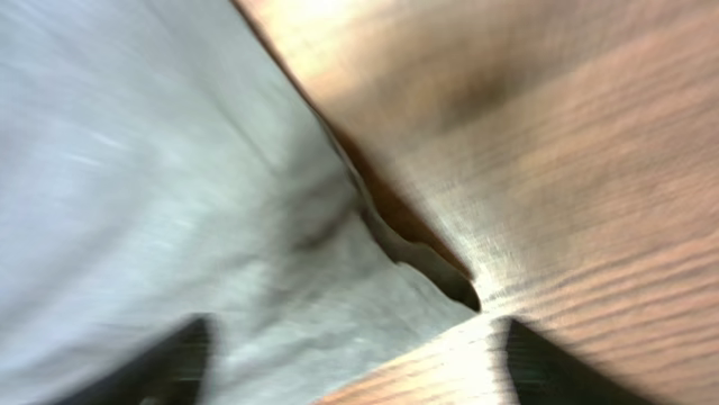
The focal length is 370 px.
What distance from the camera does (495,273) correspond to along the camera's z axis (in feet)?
0.544

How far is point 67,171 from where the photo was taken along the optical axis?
0.173 meters

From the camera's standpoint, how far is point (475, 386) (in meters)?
0.198

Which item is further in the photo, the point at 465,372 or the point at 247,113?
the point at 465,372

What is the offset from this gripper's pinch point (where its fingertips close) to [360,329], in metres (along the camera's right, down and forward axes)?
(0.002, 0.032, 0.096)

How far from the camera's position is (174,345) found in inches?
2.89

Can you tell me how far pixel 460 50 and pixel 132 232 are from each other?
0.175 meters

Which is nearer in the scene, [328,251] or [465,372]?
[328,251]

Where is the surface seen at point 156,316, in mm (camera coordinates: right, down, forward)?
(-114, 66, 207)

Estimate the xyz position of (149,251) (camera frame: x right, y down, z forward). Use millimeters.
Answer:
(-107, 26, 187)

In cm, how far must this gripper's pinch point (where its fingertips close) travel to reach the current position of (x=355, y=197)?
7.4

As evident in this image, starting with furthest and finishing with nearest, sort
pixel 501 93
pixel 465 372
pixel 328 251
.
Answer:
pixel 465 372, pixel 328 251, pixel 501 93

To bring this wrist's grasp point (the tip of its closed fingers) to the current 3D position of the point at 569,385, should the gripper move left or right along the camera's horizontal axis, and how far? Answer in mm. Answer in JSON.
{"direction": "right", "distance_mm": 36}

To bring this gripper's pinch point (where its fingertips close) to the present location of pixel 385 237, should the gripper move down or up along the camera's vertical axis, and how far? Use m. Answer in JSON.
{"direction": "up", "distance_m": 0.018}

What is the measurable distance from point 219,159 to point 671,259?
19.7 centimetres

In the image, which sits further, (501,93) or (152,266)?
(152,266)

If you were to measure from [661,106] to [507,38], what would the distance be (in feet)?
0.198

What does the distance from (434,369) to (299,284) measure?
8.7cm

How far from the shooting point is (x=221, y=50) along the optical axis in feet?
0.458

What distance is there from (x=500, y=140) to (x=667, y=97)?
0.057m

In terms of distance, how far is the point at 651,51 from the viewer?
12.1 centimetres

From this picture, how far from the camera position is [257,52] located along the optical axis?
138mm

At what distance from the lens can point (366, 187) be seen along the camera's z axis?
156mm

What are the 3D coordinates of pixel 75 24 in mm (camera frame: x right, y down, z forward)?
(-111, -70, 143)

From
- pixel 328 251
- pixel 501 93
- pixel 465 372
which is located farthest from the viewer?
pixel 465 372

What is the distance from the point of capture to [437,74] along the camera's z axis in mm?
134

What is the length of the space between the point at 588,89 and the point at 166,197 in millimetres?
182
